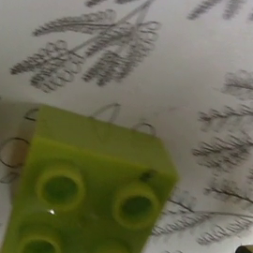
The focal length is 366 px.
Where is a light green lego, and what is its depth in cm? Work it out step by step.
Position in the image: (87, 196)
Edge pixels: (19, 180), (158, 219)
Apparent span = √((158 - 19)² + (219 - 180)²) = 144 px
Physical span ≈ 3.0 cm
Depth = focal length × physical span / apparent span = 366 × 3.0 / 144 = 7.6 cm
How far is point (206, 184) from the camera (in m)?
0.099
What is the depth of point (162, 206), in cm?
7.8
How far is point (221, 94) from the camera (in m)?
0.089
